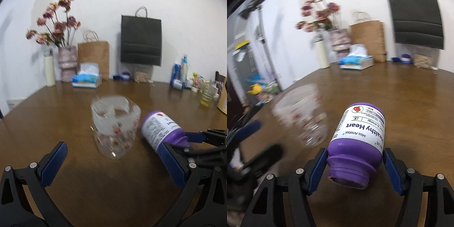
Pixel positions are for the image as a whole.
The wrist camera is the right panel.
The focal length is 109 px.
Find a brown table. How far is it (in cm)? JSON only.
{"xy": [428, 124], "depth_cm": 17.6}
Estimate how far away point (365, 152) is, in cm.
9.6
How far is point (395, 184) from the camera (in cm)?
7.2
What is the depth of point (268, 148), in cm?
7.6
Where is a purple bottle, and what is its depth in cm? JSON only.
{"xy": [359, 140], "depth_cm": 9.9}
